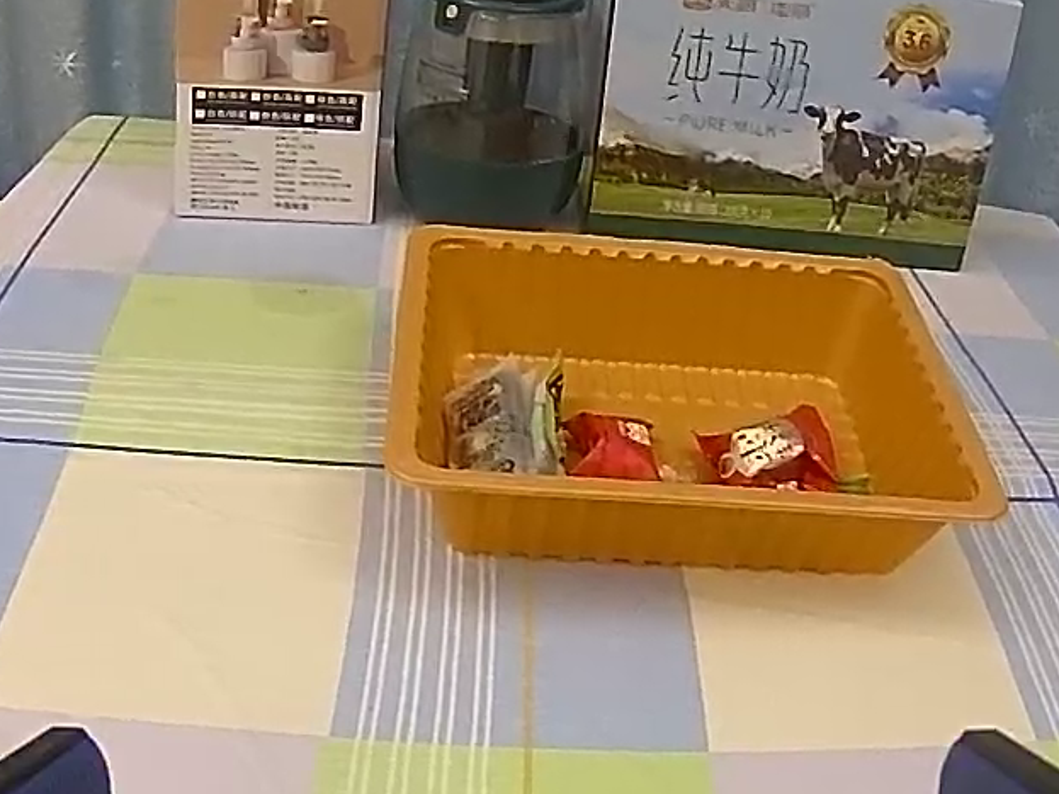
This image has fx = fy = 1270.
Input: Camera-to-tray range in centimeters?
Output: 58.4 cm.
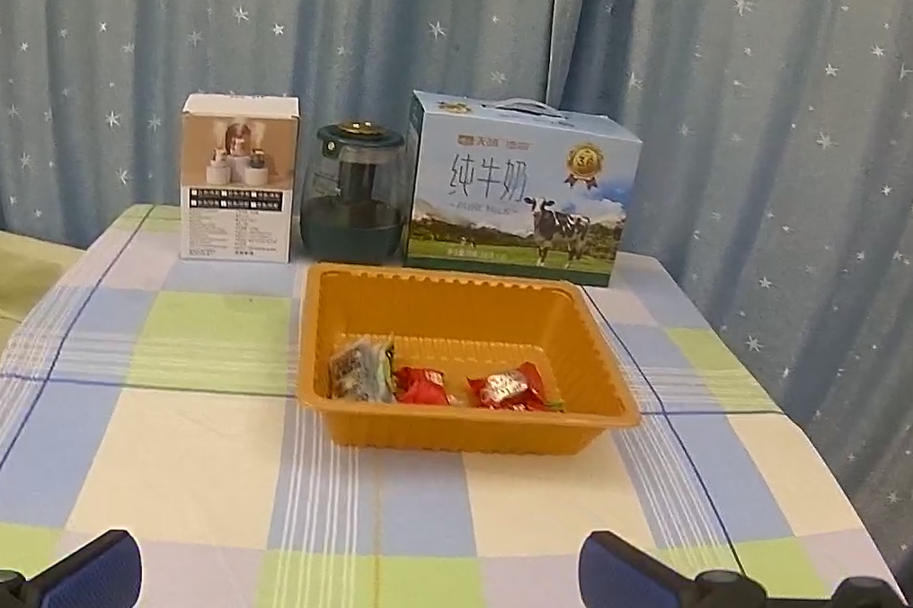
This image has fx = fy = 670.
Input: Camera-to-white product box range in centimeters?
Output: 75.4 cm.
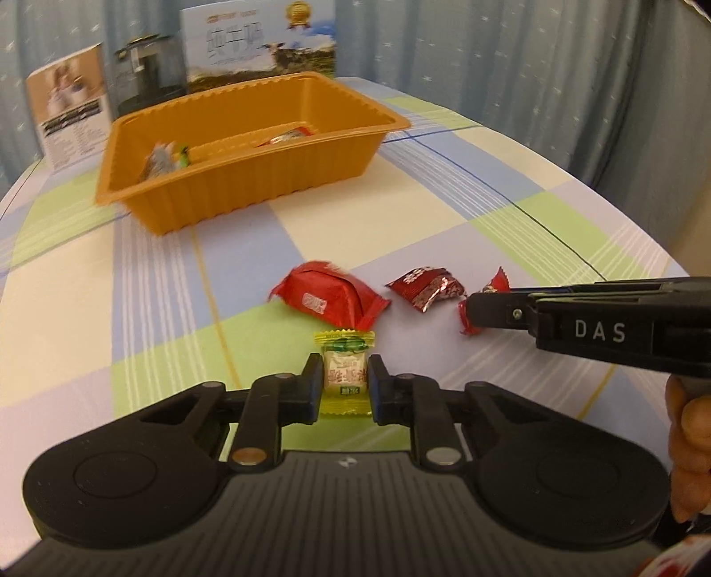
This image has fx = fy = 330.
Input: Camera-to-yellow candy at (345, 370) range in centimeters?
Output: 14.3 cm.
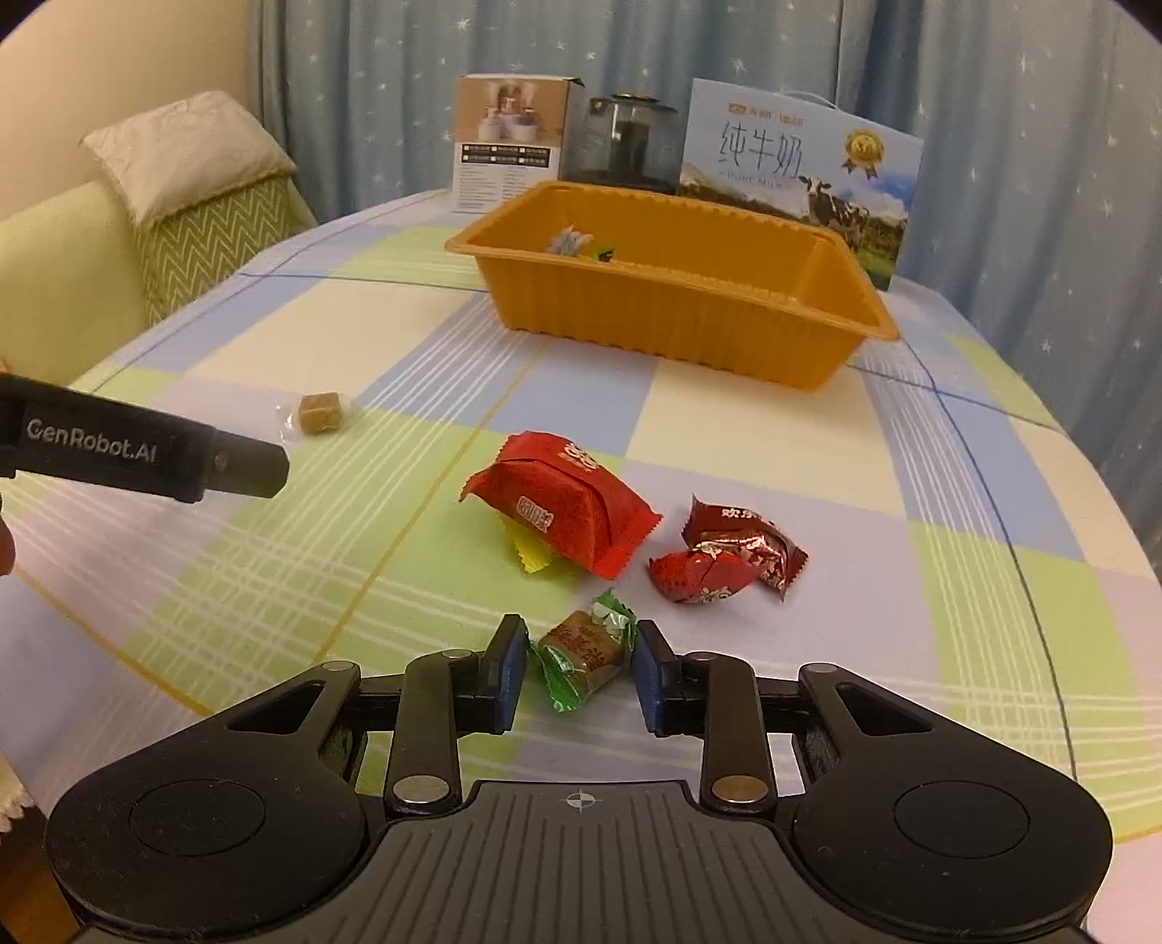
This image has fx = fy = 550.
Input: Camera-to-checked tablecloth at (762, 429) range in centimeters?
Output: 28.8 cm.
